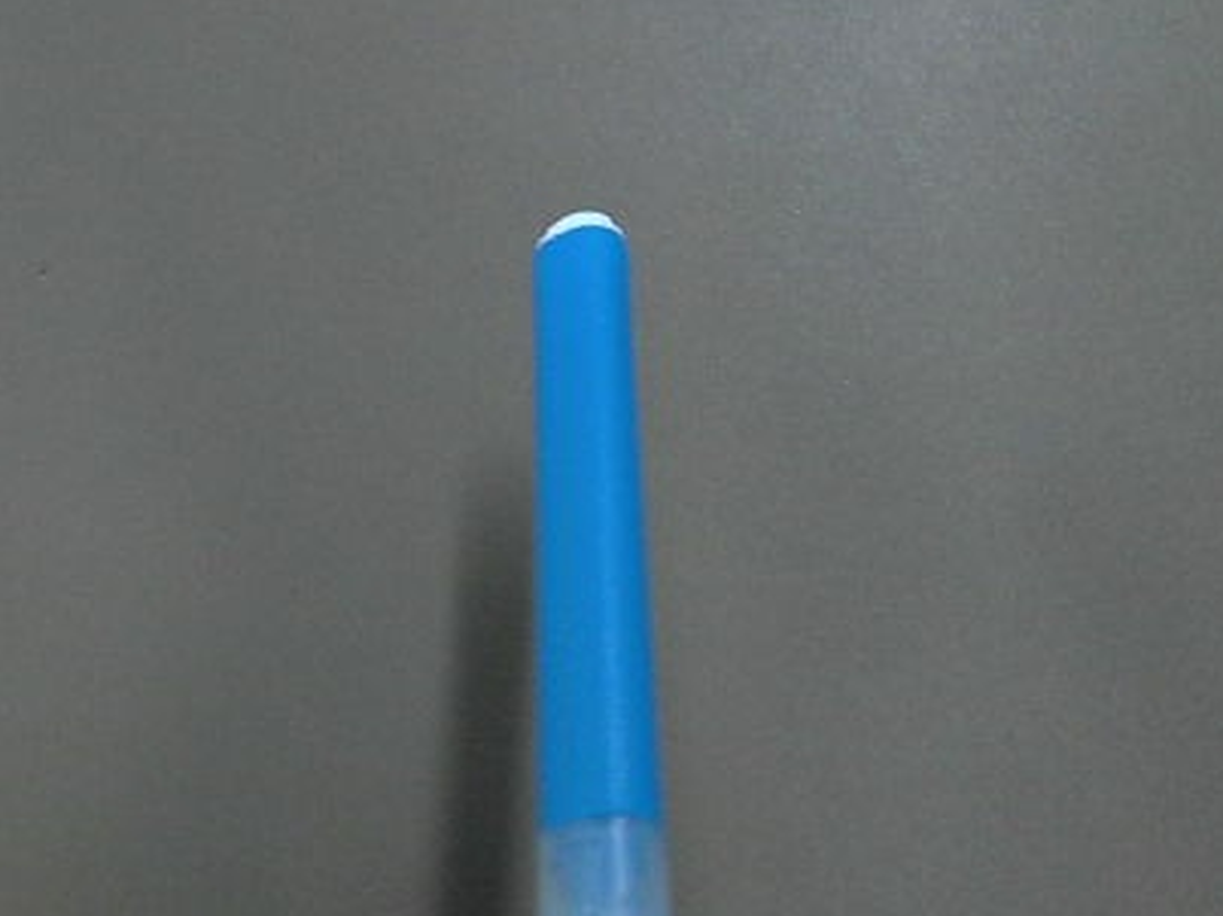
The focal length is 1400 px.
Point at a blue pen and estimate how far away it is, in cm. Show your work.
Position in the image: (600, 838)
Endpoints: (540, 613), (650, 613)
Apparent span = 650 − 540 = 110 px
Actual span ≈ 1.4 cm
Distance from the camera = focal length × actual span / apparent span = 1400 × 1.4 / 110 = 17.8 cm
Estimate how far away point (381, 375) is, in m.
0.300
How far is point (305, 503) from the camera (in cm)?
29.6
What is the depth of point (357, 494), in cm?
29.5
